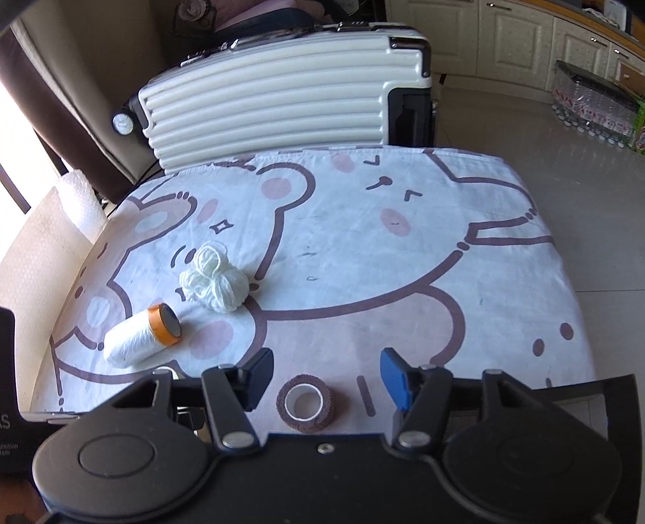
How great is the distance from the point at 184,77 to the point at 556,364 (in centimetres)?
58.4

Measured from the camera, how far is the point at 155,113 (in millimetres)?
377

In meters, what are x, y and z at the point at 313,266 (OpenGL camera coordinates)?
(-0.015, 0.015, -0.309)

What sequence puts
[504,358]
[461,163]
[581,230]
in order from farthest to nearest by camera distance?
[581,230] → [461,163] → [504,358]

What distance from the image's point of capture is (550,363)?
21.3 centimetres

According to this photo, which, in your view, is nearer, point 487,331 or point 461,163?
point 487,331

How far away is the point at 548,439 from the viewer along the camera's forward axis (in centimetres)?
4.7

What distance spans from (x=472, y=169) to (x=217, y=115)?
1.274ft

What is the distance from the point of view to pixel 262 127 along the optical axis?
1.354 feet

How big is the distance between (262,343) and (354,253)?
5.16 inches

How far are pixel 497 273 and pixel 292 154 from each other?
0.33m

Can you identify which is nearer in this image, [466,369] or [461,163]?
[466,369]

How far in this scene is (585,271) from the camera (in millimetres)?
443

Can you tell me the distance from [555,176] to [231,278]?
84.0cm

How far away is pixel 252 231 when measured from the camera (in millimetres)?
354

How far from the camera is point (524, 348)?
0.742 feet

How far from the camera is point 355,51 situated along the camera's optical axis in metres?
0.31

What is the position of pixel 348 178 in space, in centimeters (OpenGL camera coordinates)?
(2.6, 13.7, -38.6)

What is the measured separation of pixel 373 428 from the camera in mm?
210

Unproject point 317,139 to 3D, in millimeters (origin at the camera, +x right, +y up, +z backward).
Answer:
(-18, 217, -427)

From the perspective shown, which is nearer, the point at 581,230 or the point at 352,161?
the point at 352,161

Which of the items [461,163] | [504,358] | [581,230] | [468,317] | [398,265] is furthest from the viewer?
[581,230]

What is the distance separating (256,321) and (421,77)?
0.37 m
